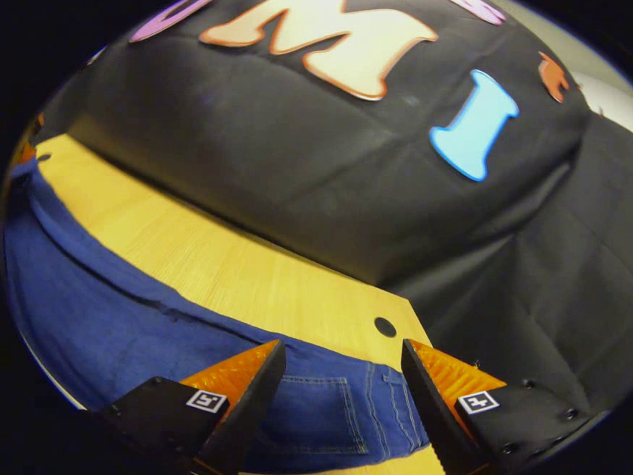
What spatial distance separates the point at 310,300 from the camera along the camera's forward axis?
0.37 m

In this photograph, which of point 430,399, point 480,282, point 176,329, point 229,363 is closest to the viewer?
point 430,399

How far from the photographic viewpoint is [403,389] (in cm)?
24.7

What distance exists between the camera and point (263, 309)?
30.0 cm

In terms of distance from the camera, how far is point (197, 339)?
0.637 feet

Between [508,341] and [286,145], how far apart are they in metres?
0.87

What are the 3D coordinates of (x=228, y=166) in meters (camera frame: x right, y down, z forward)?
(-0.153, -0.136, 0.356)

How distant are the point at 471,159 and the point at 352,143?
252 mm

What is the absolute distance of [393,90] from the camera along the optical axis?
0.29 metres

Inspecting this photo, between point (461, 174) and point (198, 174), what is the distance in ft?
1.65

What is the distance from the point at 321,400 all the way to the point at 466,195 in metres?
0.50

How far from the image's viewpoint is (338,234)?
451 millimetres

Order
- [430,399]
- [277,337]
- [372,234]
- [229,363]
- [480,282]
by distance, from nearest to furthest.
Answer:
[430,399] → [229,363] → [277,337] → [372,234] → [480,282]

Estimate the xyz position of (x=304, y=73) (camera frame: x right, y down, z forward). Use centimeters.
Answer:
(-3.1, -28.7, 27.1)

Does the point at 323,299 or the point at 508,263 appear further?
the point at 508,263

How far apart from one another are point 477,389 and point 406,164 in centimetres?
39.6

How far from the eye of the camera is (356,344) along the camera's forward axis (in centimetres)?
32.6

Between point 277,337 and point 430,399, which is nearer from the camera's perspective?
point 430,399

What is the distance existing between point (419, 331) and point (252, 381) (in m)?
0.49

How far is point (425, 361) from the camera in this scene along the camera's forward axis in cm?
9.8

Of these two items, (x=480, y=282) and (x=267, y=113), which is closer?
(x=267, y=113)

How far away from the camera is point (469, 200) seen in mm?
423

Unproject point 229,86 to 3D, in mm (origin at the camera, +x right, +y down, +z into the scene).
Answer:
(-149, -270, 272)
